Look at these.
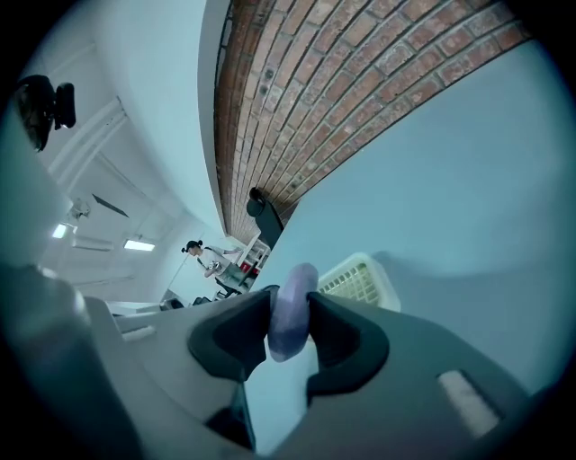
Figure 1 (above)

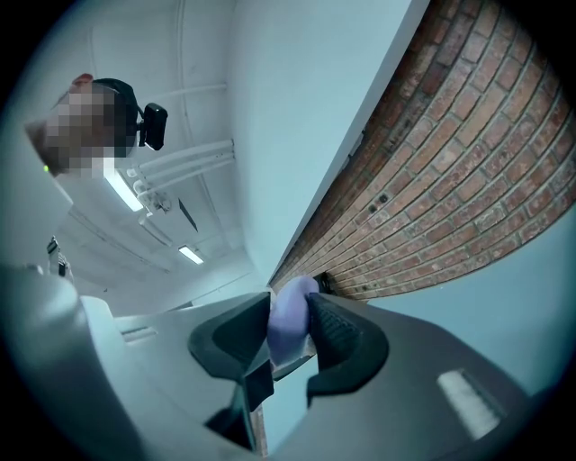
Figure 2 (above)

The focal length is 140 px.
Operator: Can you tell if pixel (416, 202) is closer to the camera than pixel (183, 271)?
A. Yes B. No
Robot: A.
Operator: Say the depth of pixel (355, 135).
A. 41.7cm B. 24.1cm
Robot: A.
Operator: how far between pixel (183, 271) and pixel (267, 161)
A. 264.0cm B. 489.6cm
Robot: B.
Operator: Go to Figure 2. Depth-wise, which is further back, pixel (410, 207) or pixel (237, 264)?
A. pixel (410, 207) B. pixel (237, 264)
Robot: B.
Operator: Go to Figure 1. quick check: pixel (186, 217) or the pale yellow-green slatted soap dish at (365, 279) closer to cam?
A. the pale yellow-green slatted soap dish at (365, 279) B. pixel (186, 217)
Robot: A.
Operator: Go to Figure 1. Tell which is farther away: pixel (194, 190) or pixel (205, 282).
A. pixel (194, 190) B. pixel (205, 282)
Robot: B.
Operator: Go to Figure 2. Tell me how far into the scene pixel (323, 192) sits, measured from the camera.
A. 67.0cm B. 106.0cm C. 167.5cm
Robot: A.
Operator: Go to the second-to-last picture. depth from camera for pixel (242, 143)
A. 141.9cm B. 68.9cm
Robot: B.
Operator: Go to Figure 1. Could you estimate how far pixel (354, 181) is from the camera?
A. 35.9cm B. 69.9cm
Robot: A.
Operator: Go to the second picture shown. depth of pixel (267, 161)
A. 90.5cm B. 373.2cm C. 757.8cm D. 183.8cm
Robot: A.
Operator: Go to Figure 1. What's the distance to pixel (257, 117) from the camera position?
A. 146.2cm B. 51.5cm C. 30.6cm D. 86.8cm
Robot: B.
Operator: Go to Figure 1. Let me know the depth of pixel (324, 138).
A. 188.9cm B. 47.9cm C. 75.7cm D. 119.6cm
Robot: B.
